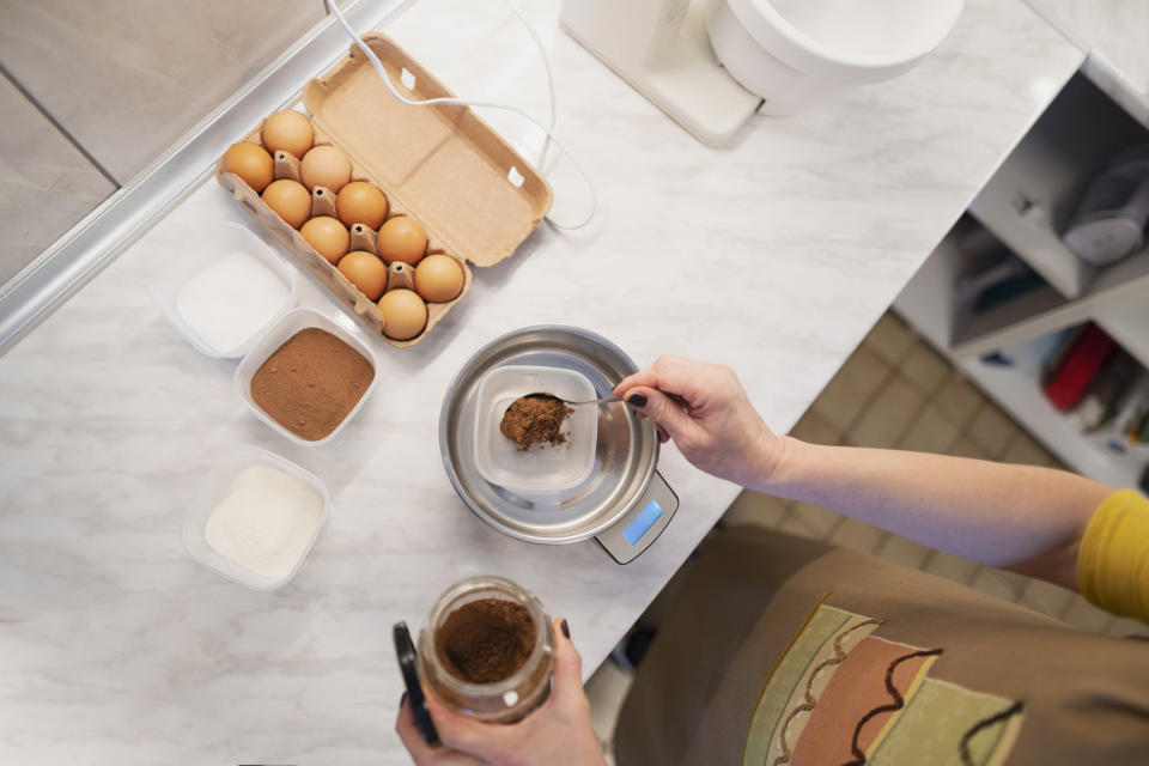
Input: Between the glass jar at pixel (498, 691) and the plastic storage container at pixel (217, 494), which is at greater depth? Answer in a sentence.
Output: I think the plastic storage container.
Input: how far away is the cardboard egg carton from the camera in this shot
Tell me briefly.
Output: 0.802 m from the camera.
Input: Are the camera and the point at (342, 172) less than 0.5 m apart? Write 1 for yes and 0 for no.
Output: 0
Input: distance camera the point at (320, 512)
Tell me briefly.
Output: Estimated at 0.742 m.
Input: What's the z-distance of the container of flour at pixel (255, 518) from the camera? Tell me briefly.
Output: Around 0.724 m.
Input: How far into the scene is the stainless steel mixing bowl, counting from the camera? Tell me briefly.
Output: 0.785 m from the camera.
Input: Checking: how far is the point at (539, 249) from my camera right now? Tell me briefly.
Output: Approximately 0.825 m.
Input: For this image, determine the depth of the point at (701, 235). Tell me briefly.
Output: Depth: 0.851 m.
